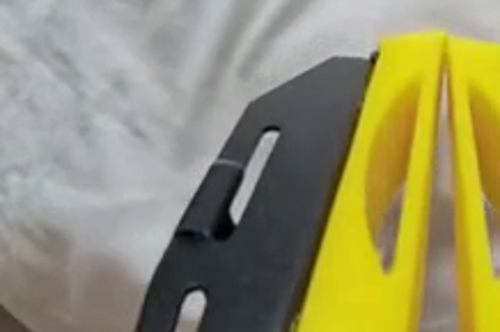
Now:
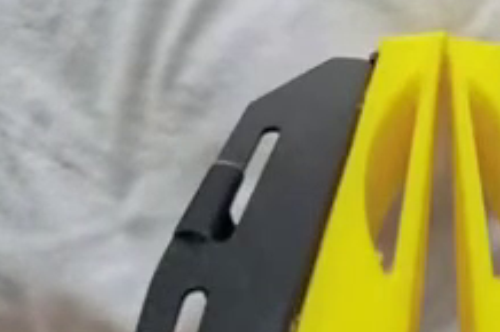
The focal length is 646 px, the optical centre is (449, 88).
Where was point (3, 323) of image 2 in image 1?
[38, 277]
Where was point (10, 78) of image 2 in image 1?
[96, 44]
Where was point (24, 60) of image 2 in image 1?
[113, 29]
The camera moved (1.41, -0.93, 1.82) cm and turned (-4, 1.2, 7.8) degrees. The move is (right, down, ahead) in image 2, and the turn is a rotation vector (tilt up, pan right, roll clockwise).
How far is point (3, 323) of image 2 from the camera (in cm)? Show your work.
Match in image 1: (38, 277)
Lens distortion: too large to triangulate
Depth by eye ≈ 19.8 cm
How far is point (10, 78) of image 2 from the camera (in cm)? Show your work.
Match in image 1: (96, 44)
Lens distortion: too large to triangulate
Depth by eye ≈ 18.0 cm
